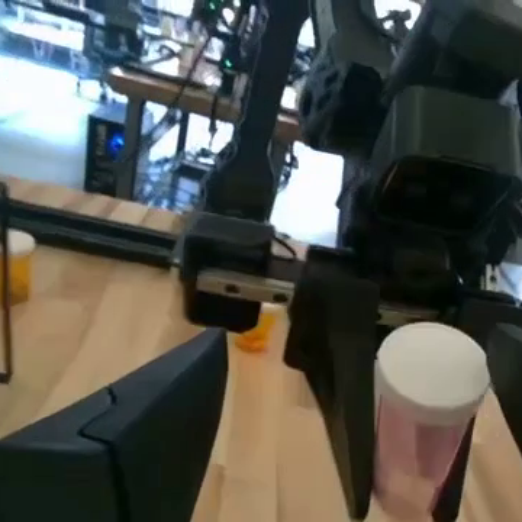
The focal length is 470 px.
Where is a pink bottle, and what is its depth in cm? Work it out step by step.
Position in the image: (431, 364)
Edge pixels: (378, 421), (471, 422)
Span in pixels = sqrt((471 - 378)^2 + (422 - 421)^2) = 93 px
Actual span ≈ 2.3 cm
Depth = focal length * actual span / span in pixels = 470 * 2.3 / 93 = 11.6 cm
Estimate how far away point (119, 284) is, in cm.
56.5
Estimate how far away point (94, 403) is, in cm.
6.9
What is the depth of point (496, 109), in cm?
17.2
